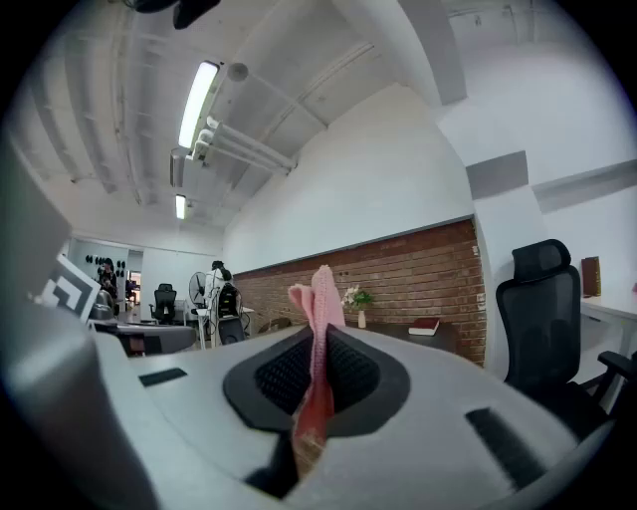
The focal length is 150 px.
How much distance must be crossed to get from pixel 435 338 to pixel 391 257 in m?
0.655

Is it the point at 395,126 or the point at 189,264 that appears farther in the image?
the point at 189,264

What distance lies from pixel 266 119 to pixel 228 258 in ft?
12.254

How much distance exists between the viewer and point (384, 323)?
1.070 metres

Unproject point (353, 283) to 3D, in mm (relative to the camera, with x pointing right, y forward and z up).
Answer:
(310, 1335, -301)

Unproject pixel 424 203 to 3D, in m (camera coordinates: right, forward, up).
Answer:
(0.702, 0.864, 0.315)

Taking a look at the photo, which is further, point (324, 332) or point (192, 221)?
point (192, 221)

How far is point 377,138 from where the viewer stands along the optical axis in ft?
3.712

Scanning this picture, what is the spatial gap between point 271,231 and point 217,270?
3.192 feet

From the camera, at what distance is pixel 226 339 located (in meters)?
1.282

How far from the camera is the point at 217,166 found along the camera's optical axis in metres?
2.153

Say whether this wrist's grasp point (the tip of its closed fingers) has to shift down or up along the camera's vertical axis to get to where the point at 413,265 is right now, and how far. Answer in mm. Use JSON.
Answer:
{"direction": "down", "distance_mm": 57}

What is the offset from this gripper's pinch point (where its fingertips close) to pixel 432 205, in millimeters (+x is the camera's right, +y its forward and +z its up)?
(745, 720, 347)

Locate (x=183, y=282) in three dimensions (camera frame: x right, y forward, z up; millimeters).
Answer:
(-4034, 3476, -943)

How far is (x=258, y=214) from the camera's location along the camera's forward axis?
107.34 inches

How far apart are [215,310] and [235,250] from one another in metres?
2.479

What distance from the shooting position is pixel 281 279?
7.091ft

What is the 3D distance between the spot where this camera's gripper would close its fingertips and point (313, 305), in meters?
0.012

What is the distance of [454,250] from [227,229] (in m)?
5.490

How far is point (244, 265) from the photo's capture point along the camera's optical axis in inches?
115.63

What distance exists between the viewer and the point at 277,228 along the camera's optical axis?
2146 mm

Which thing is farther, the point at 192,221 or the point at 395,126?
the point at 192,221

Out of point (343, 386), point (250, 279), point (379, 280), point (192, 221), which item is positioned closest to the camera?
point (343, 386)

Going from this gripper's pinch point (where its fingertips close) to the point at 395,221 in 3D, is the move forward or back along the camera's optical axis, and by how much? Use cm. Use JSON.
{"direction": "forward", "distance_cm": 89.3}

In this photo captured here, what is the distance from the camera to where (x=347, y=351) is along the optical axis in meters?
0.076

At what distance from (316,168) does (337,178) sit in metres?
0.436

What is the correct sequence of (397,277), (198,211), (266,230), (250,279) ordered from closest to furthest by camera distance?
(397,277) < (266,230) < (250,279) < (198,211)
